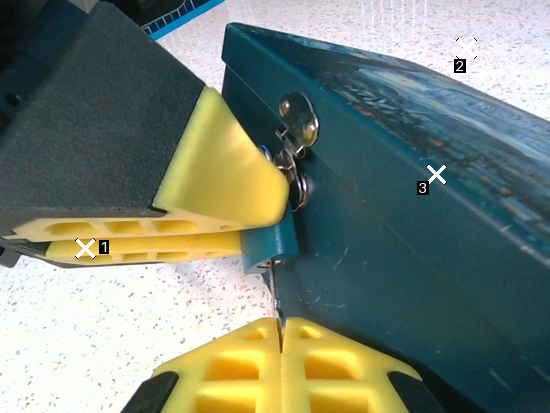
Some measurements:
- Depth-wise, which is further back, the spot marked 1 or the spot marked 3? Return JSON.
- {"result": "spot marked 1"}
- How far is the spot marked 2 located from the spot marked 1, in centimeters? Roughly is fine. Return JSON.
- {"result_cm": 38}
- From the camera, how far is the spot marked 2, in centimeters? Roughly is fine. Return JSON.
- {"result_cm": 33}
